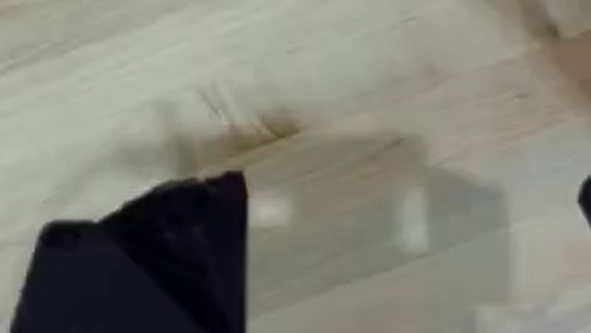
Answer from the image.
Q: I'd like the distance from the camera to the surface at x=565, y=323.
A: 0.437 meters
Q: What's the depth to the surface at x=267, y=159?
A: 0.431 meters
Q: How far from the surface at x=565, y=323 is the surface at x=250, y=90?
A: 0.225 meters
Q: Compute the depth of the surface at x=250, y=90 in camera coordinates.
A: 0.432 meters
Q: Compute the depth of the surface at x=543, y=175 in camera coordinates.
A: 0.441 meters
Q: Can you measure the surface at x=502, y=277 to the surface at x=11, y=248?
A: 0.283 meters
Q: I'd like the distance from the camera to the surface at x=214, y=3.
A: 0.434 meters
